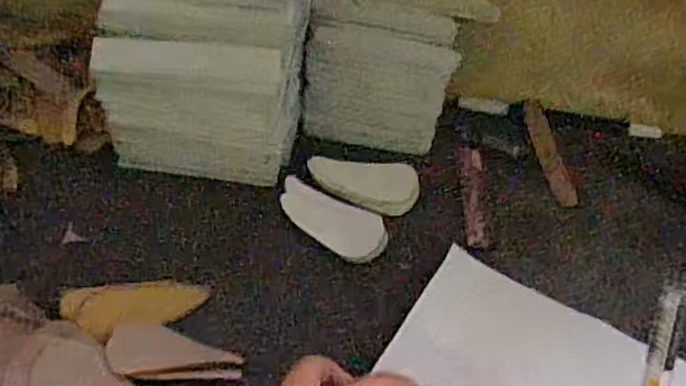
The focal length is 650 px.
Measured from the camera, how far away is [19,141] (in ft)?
1.388

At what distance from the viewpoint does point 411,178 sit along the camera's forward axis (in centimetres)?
42.2

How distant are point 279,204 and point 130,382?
0.439 feet

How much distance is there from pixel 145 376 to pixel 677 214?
1.127ft

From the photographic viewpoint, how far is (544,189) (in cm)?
44.1

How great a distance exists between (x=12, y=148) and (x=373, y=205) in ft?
0.776

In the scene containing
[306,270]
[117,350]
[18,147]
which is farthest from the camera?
[18,147]

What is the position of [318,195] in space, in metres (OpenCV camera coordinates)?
(-0.015, 0.002, 0.412)

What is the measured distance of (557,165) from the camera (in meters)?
0.449

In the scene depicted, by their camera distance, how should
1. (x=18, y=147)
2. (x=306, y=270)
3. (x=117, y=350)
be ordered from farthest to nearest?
(x=18, y=147) > (x=306, y=270) > (x=117, y=350)

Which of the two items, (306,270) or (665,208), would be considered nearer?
(306,270)

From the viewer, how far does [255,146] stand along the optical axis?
39.9 centimetres

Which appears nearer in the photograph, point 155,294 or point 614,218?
point 155,294

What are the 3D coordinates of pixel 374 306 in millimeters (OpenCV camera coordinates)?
(18, 65, 367)

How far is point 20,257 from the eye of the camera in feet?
1.240

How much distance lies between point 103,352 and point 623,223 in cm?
32.6

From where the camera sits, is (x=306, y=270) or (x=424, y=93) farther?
(x=424, y=93)

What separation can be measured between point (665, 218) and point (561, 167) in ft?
0.240

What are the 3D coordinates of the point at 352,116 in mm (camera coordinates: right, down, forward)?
(6, -50, 425)

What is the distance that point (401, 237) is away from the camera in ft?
1.305

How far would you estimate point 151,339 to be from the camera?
0.348m

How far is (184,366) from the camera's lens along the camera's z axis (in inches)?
13.39

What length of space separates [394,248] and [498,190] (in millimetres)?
93
